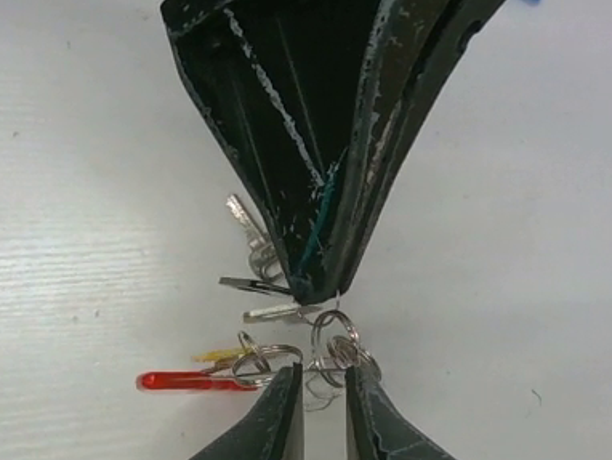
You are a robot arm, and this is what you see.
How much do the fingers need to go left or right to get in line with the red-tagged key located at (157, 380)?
left 8.3 cm

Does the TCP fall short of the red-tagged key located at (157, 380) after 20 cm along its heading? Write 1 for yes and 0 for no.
0

